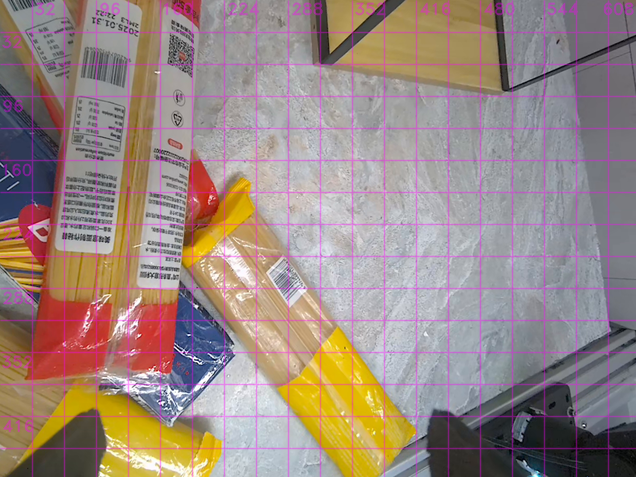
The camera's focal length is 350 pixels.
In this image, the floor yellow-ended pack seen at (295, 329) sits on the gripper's right.
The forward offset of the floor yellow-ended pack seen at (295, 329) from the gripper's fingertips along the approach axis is 17.8cm.
